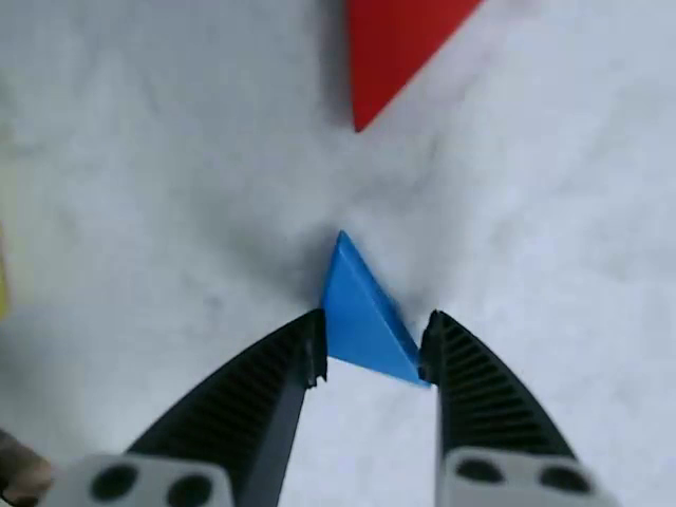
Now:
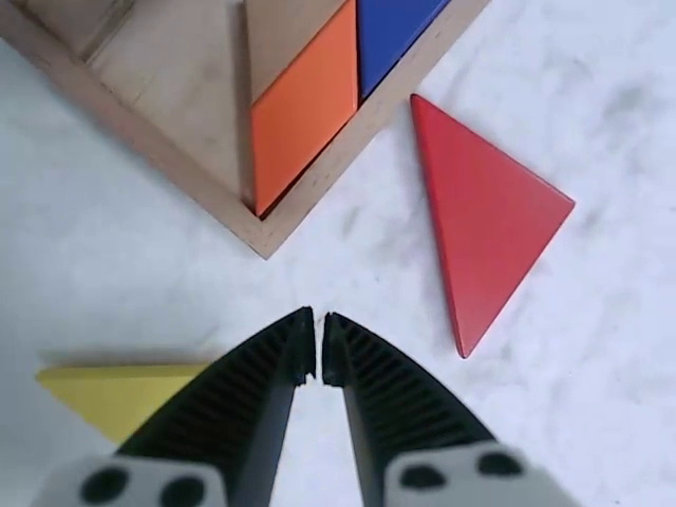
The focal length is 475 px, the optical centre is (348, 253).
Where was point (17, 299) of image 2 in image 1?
out of view
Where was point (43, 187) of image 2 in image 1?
out of view
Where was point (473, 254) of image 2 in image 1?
out of view
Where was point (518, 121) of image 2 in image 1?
out of view
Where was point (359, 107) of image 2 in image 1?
out of view
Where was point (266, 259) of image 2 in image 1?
out of view
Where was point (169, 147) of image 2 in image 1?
out of view
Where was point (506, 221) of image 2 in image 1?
out of view
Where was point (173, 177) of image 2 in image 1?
out of view
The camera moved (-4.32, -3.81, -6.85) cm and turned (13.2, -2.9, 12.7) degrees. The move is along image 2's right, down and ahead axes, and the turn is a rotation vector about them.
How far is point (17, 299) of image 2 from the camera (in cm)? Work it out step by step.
Match in image 1: out of view, so can't triangulate
Depth by eye ≈ 17.1 cm
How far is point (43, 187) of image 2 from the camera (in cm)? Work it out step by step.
Match in image 1: out of view, so can't triangulate
Depth by eye ≈ 16.5 cm
